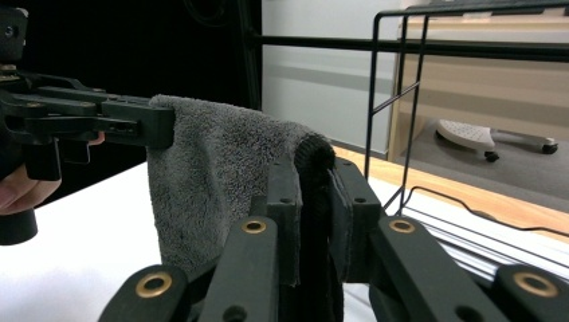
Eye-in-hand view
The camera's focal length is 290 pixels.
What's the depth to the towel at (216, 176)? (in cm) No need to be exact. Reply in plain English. The distance between the lens and the towel at (216, 176) is 14cm.
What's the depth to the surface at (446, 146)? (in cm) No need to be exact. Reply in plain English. The distance between the lens and the surface at (446, 146) is 179cm.
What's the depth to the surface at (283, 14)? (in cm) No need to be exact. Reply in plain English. The distance between the lens and the surface at (283, 14) is 165cm.
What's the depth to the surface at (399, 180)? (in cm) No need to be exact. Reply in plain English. The distance between the lens and the surface at (399, 180) is 51cm.
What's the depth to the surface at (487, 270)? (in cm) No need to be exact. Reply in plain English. The distance between the lens and the surface at (487, 270) is 32cm.
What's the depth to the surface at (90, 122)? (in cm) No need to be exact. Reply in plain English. The distance between the lens and the surface at (90, 122) is 16cm.
